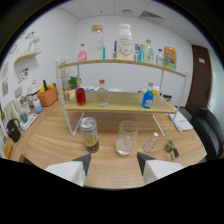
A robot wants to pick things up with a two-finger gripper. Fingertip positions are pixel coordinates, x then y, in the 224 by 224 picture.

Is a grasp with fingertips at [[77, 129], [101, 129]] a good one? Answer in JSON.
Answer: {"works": true}

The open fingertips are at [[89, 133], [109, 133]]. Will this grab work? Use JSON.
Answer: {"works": false, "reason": "finger_hits_object"}

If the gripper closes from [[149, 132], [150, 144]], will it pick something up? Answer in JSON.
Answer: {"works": false, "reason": "blocked"}

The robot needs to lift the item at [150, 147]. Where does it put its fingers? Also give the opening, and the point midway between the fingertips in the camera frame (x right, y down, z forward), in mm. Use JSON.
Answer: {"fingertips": [[147, 138], [158, 140]], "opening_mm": 49, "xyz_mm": [159, 105, 301]}

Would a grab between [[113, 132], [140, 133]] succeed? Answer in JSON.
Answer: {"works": true}

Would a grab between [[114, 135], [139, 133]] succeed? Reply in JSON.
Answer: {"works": true}

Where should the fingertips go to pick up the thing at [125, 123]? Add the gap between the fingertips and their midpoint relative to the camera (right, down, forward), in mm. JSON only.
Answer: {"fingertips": [[115, 131], [140, 135]], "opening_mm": 84, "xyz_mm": [53, 69, 281]}

